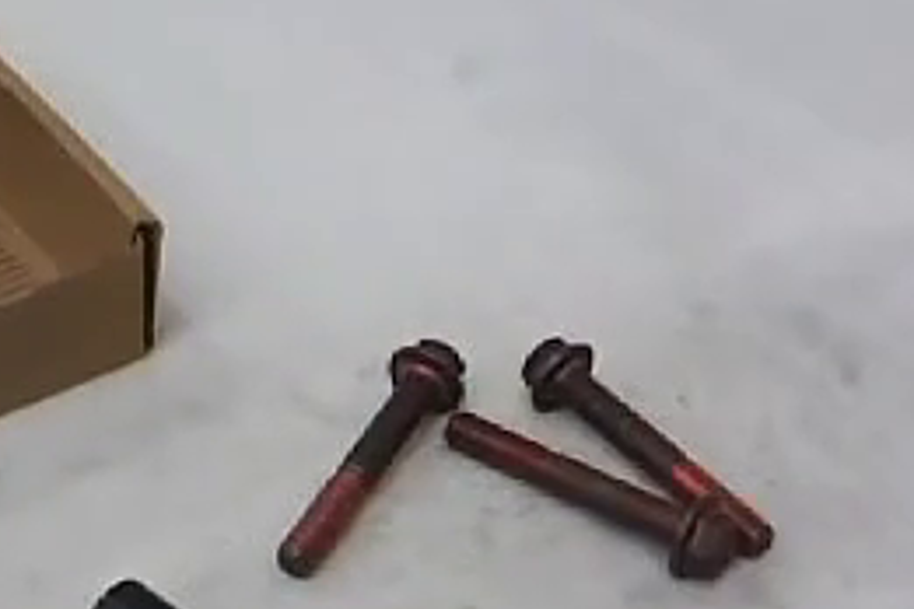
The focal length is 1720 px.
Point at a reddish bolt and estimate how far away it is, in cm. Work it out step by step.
Location: (558, 369)
Edges: (530, 354), (769, 524)
Size in the image = √((769 - 530)² + (524 - 354)²) = 293 px
Physical size ≈ 7.0 cm
Distance = focal length · physical size / size in the image = 1720 · 7.0 / 293 = 41.1 cm
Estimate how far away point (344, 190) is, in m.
0.494
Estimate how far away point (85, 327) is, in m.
0.414
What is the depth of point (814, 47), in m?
0.564
